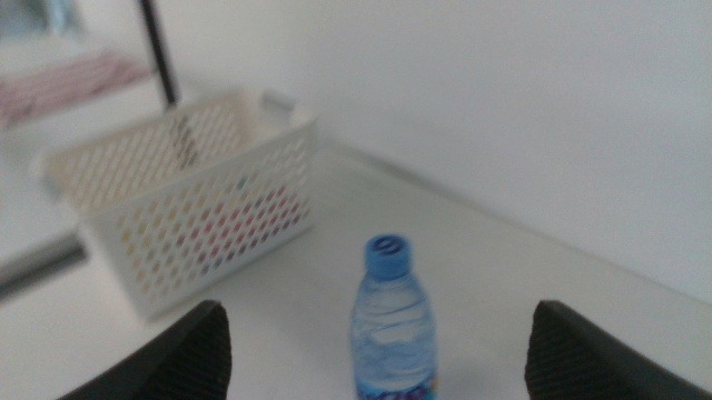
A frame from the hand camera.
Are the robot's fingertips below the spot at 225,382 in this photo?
Nope.
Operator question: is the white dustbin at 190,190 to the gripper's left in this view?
yep
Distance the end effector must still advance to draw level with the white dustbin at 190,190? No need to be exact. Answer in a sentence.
Along the tool axis, the white dustbin at 190,190 sits beyond the tool tip by 36 centimetres.
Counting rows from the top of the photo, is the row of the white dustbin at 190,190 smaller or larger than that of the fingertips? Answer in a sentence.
The row number is smaller for the white dustbin at 190,190.
